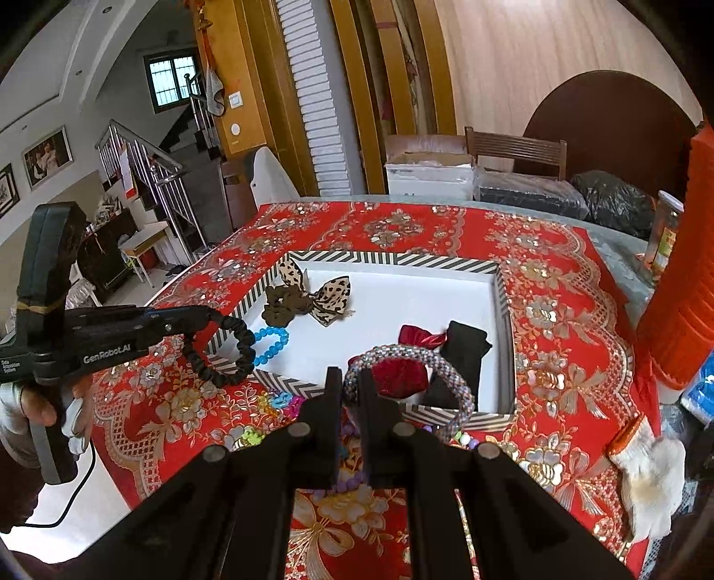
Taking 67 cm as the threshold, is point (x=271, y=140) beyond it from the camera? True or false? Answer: true
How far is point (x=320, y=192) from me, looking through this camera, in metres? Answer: It's about 1.341 m away.
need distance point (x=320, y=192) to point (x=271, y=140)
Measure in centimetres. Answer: They're about 38.4 cm apart.
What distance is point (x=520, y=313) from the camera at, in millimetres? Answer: It's about 298 mm away.
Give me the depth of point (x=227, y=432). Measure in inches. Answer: Roughly 9.7 in.
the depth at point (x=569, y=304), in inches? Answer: 11.3 in.
